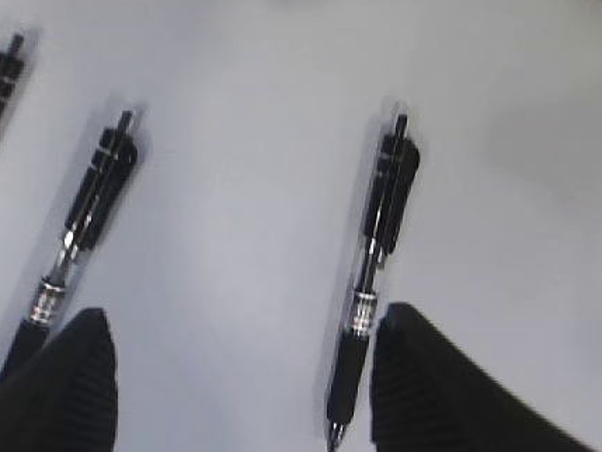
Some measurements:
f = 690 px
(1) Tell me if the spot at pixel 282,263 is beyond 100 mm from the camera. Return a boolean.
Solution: True
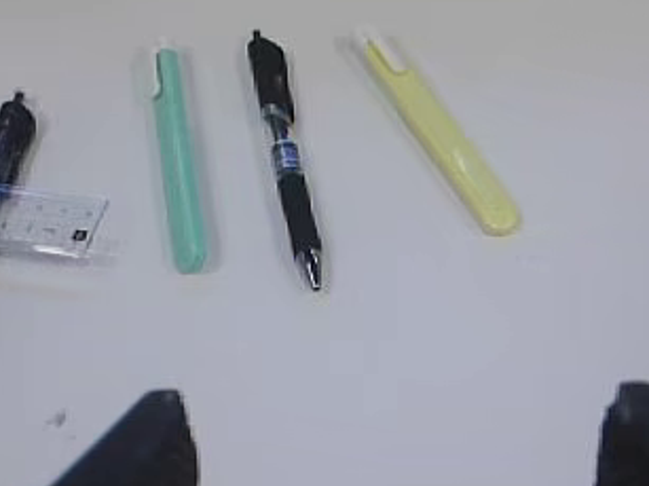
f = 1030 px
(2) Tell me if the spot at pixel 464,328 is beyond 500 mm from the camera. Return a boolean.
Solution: False
